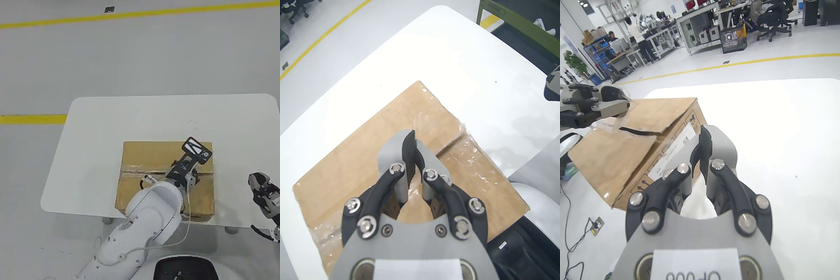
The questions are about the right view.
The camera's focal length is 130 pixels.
Which is nearer to us in this shot, the floor socket near (600, 222) or the white table near (788, 132)?
The white table.
Distance between the white table near (788, 132) and the brown cardboard box near (614, 157) please
In m, please.
0.406 m.
Say the depth of the spot at (760, 128). In m, please.
0.365 m.
Does the gap between the lens and the spot at (754, 42) exceed 1 m?
Yes.
The spot at (694, 205) is how far from the floor socket near (600, 222), in m?
1.246 m.
I'm trying to tell which is farther from the camera, the brown cardboard box near (614, 157) or the spot at (724, 122).
The spot at (724, 122).
Order the spot at (749, 106) and the spot at (694, 205) by distance to the camera: which is closest?
The spot at (694, 205).
Looking at this photo, what's the depth of the spot at (807, 97), in m?
0.371 m.
